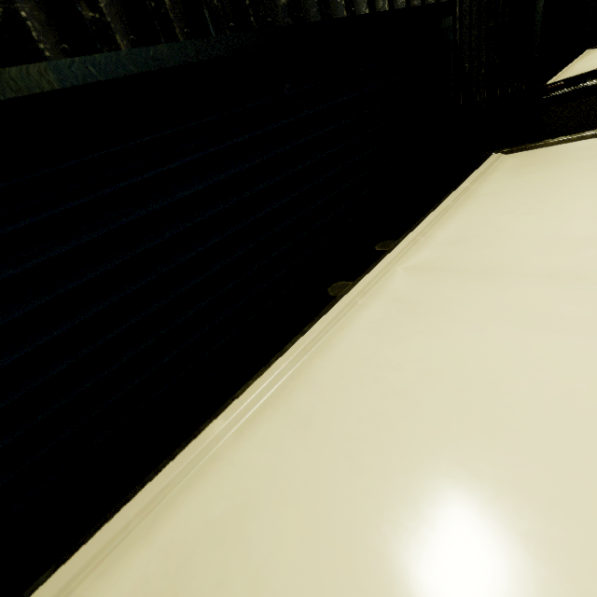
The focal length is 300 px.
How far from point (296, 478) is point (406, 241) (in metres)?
0.98

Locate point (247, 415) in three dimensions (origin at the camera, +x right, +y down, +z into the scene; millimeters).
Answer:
(-126, 290, 740)

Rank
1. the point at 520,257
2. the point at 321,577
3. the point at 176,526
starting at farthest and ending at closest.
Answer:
the point at 520,257 > the point at 176,526 > the point at 321,577

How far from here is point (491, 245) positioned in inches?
39.3

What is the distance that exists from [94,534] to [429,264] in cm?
114

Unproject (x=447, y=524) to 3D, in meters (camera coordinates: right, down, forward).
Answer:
(0.21, 0.33, 0.43)

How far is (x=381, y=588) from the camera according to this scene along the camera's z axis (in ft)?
1.31

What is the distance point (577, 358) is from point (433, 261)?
54 cm

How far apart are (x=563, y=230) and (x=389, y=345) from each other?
2.26ft

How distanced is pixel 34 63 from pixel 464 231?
4.28 feet

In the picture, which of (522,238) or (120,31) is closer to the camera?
(120,31)

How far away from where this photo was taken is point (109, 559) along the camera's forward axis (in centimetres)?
56

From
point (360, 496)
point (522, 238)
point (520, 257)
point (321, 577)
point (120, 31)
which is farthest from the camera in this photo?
point (522, 238)

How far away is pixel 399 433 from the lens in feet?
1.86

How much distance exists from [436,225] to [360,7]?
96cm

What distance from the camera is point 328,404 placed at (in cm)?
68

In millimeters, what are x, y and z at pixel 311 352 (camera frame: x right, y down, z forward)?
(36, 155, 862)

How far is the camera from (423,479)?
49 centimetres

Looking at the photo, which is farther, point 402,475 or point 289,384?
point 289,384

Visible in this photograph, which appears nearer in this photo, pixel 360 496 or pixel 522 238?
pixel 360 496

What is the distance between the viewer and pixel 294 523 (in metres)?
0.50

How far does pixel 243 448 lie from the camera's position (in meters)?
0.67

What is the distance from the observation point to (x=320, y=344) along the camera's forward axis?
0.88 metres
